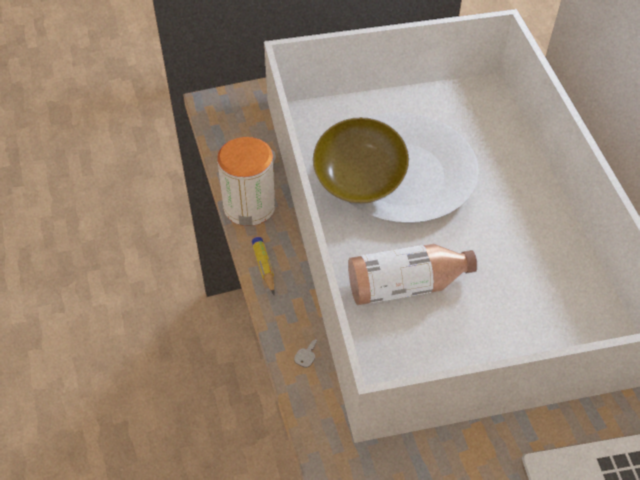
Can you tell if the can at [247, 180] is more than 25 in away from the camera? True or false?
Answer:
True
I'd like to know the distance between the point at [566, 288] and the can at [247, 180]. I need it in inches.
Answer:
17.7
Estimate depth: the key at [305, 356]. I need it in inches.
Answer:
40.4
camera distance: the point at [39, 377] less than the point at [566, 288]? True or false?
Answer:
False
